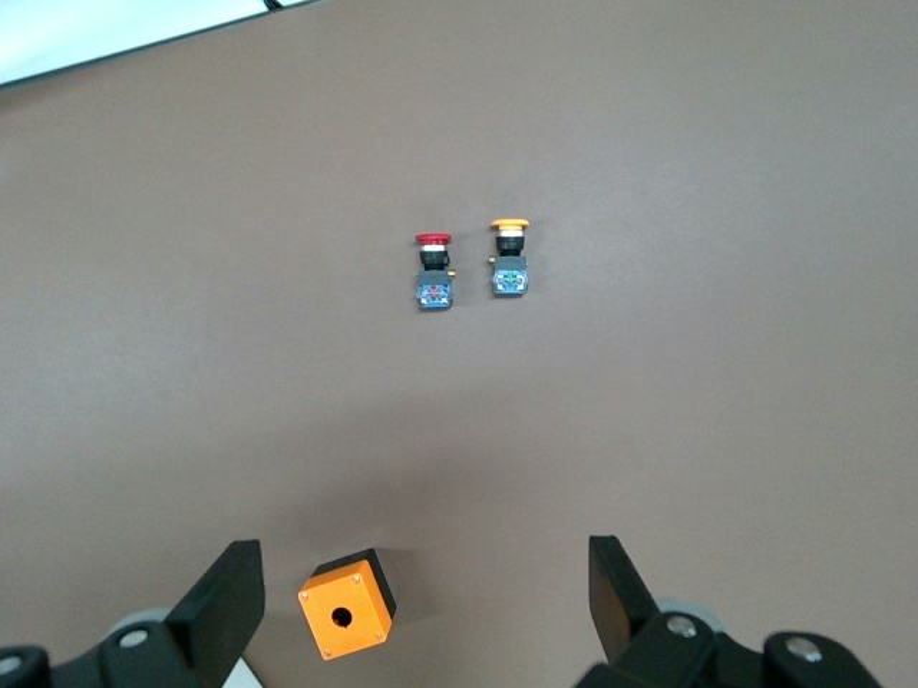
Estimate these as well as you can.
Query: vertical offset of the red cap from the tool axis in the gripper's frame, in cm? A rough figure will do. Answer in JSON. Positive means down.
Result: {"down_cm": -12}
